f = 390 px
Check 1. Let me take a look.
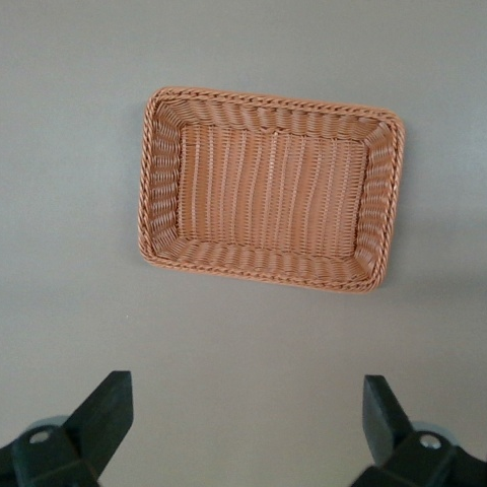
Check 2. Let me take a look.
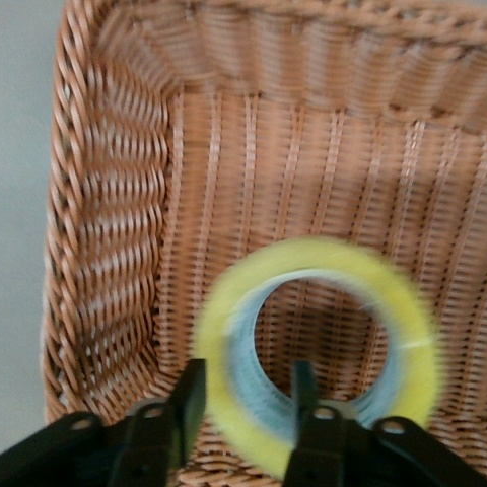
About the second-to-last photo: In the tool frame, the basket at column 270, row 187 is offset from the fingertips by 0.006 m to the right, 0.115 m up and 0.431 m forward.
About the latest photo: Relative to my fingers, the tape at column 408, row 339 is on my right.
